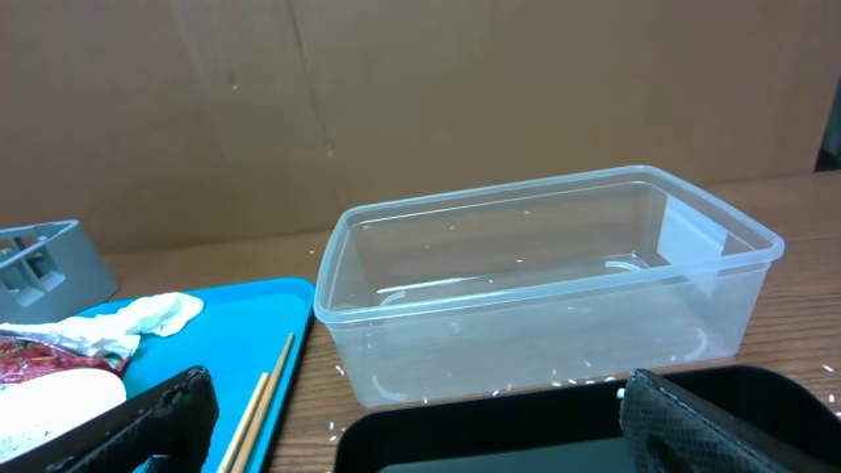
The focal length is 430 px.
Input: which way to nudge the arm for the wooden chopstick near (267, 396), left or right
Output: Left
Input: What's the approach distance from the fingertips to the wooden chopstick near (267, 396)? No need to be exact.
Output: 19 cm
